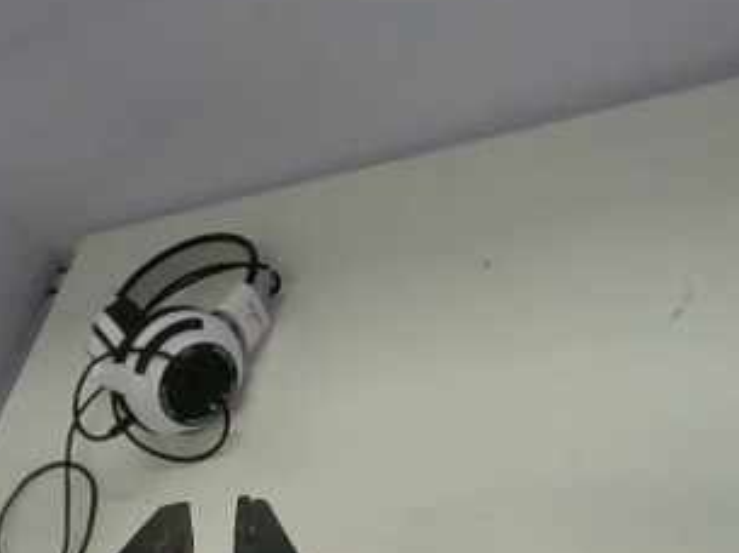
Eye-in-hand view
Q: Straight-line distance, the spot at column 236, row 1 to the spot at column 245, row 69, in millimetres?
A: 66
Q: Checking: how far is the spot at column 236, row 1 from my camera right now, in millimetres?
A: 740
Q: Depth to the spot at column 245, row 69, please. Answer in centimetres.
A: 79.4
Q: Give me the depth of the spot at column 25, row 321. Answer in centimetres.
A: 103.5
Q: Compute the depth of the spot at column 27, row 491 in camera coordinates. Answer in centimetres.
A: 80.3
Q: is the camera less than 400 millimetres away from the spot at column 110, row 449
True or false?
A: False
